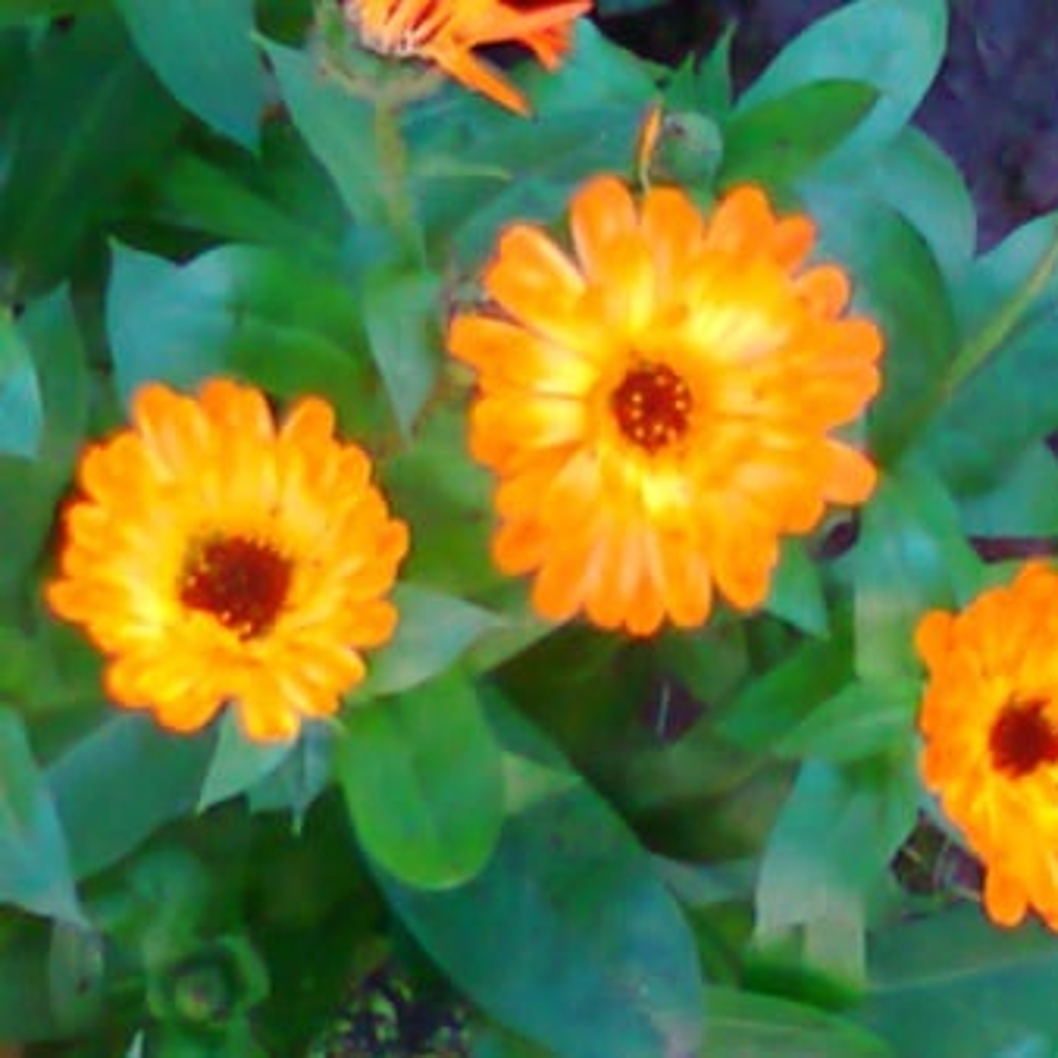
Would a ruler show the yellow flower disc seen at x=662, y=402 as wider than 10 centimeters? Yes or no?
No.

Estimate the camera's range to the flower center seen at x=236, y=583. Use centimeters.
53 centimeters.

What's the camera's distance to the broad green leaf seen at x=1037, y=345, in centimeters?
63 centimeters.

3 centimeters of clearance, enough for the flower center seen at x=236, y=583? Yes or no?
Yes.

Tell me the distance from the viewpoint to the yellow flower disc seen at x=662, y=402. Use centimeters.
54 centimeters.

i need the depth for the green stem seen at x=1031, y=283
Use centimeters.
57 centimeters.

